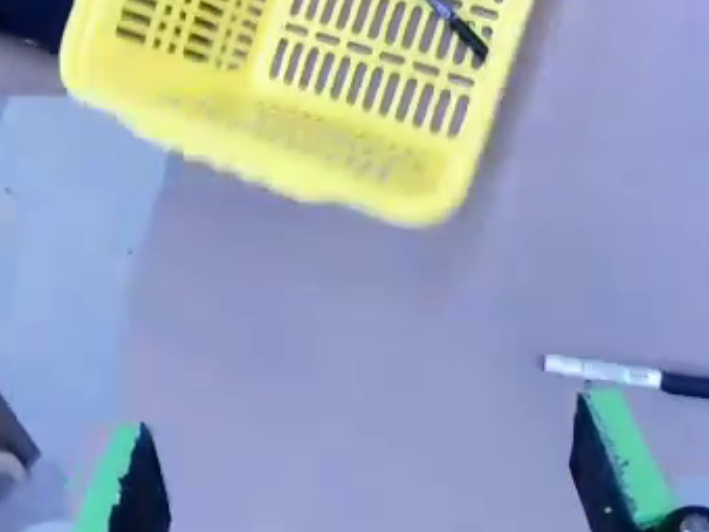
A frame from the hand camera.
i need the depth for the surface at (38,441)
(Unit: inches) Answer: 70.7 in.
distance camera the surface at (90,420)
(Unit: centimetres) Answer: 173.1 cm.
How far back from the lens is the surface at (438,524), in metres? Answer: 0.571 m.
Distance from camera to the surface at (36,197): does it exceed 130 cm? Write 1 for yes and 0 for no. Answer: 1
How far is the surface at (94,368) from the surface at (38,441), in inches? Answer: 11.7 in.
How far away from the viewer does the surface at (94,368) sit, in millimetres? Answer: 1717 mm.
